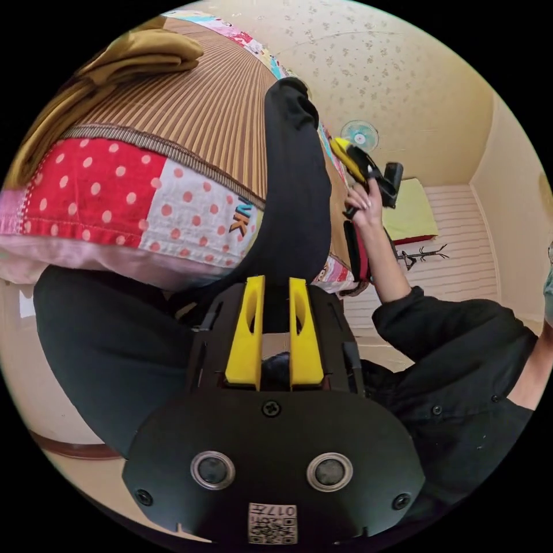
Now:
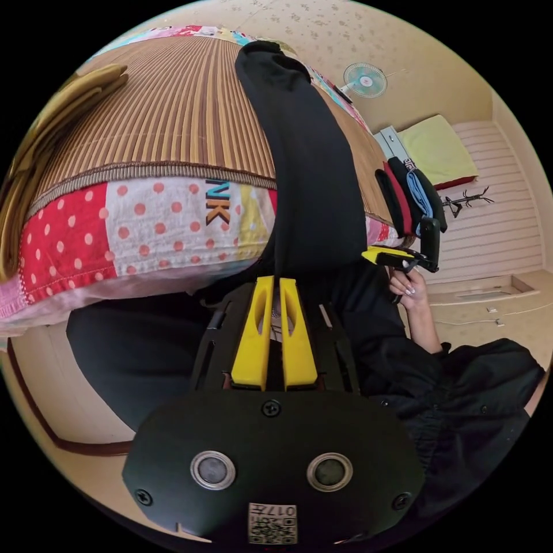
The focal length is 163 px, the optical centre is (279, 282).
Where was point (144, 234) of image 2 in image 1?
[182, 219]
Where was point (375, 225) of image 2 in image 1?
[337, 267]
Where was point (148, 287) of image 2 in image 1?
[151, 272]
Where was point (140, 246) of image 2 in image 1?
[174, 228]
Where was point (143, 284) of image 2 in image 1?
[148, 266]
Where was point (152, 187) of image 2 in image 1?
[203, 184]
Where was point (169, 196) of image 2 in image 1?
[212, 197]
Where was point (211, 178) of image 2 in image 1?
[243, 197]
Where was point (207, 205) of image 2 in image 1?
[234, 217]
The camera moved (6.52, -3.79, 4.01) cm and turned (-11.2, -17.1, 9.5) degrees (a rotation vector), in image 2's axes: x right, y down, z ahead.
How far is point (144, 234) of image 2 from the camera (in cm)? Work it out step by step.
Match in image 1: (182, 219)
Lens distortion: too large to triangulate
Depth ≈ 12.9 cm
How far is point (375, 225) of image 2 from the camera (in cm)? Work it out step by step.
Match in image 1: (337, 267)
Lens distortion: too large to triangulate
Depth ≈ 50.7 cm
